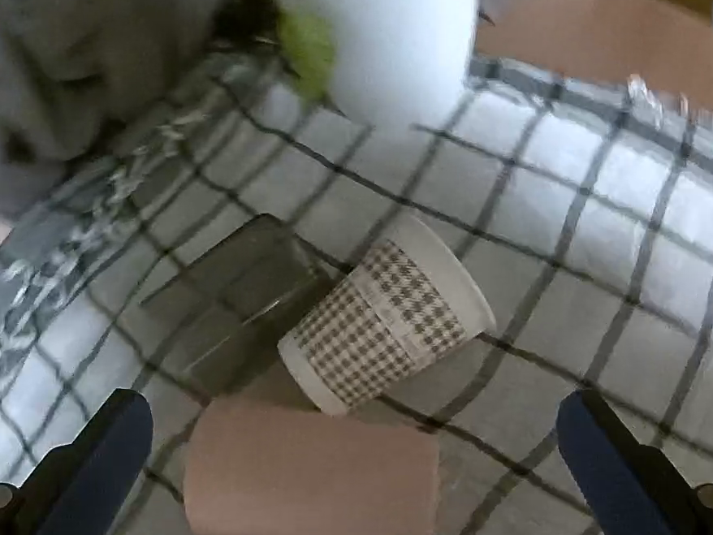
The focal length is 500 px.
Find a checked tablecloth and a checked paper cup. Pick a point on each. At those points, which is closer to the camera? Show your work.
Checked tablecloth: at (645, 221), depth ≈ 28.3 cm
Checked paper cup: at (386, 328), depth ≈ 22.5 cm
Depths: 22.5 < 28.3
Answer: checked paper cup
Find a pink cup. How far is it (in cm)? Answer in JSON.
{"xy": [312, 482], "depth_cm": 19.0}
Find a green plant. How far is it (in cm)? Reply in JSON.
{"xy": [393, 18], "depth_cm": 26.1}
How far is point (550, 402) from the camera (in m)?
0.24
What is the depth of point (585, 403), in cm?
9.7
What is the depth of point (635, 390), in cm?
23.6
